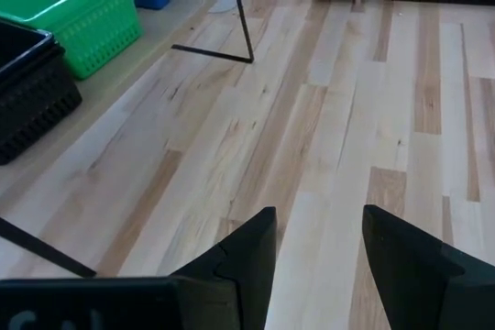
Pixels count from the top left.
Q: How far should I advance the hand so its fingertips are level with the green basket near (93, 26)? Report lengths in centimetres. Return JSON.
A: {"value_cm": 22.1}
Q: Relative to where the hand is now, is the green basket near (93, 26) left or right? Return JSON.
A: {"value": "left"}
